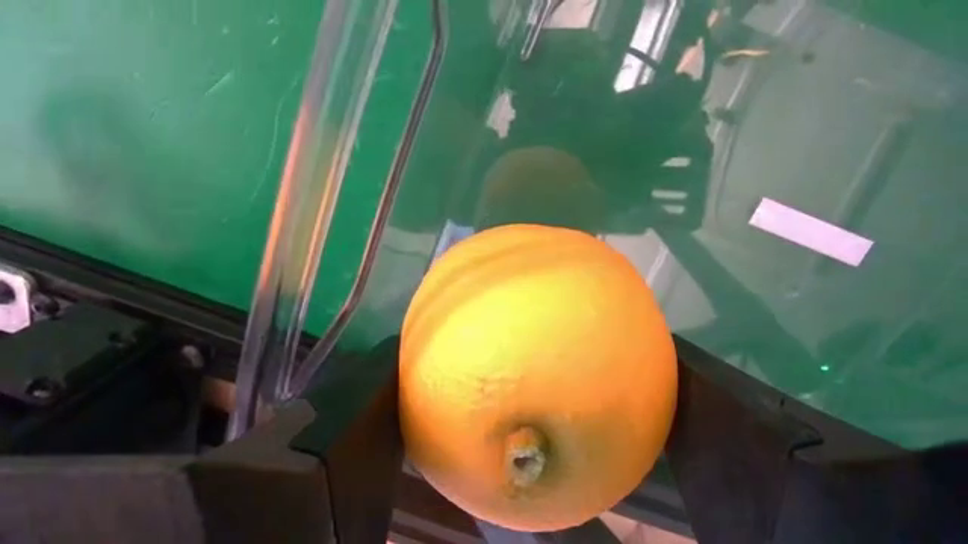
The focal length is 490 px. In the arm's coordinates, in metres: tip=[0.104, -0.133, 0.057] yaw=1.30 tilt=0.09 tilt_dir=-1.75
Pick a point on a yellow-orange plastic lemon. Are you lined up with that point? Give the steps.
Yellow-orange plastic lemon: pixel (539, 352)
Going straight down, the gripper lands at: (532, 362)
Gap right in the image ≈ 0.000 m
Gap up in the image ≈ 0.018 m
Image right, in the arm's axes = (cos(yaw), sin(yaw)) = (cos(1.30), sin(1.30)) = (0.267, 0.964)
Image up, in the arm's axes = (-sin(yaw), cos(yaw)) = (-0.964, 0.267)
Move = gap right × image right + gap up × image up = 0.000 × (0.267, 0.964) + 0.018 × (-0.964, 0.267) = (-0.017, 0.005) m
New position = tip + move = (0.104, -0.133) + (-0.017, 0.005) = (0.087, -0.128) m
Length of the move = √((-0.017)² + 0.005²) = 0.018 m
Lined up (within 0.02 m)? 0.018 < 0.02, so yes
